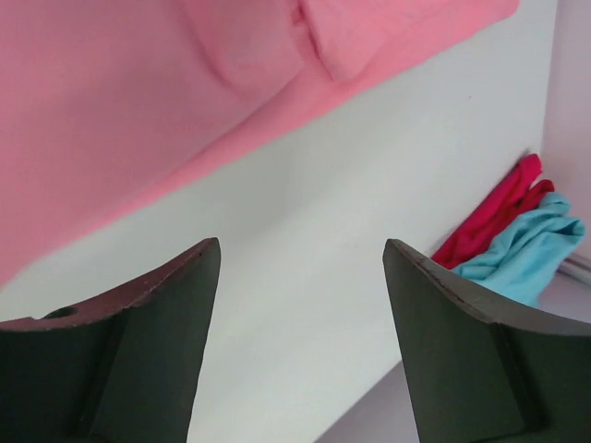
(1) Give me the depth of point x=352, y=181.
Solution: 29.6 cm.
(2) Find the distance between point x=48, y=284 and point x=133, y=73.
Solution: 12.7 cm.
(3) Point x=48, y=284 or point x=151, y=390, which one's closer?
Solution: Point x=151, y=390.
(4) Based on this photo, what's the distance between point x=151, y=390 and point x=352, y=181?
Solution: 23.4 cm.
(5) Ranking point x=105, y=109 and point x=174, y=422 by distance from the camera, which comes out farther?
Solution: Point x=105, y=109.
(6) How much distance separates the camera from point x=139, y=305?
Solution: 8.3 cm.
